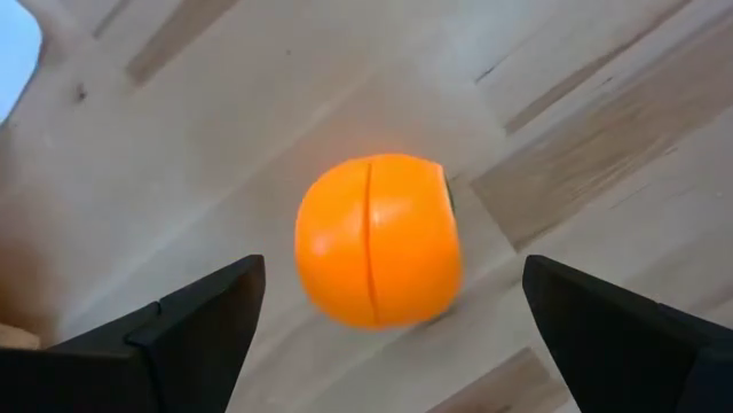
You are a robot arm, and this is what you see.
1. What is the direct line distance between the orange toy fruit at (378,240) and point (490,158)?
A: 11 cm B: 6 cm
B
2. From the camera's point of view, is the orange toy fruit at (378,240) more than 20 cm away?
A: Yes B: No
B
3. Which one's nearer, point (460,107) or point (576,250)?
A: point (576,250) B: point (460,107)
B
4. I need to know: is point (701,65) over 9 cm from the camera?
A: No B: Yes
B
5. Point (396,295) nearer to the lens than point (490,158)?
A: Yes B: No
A
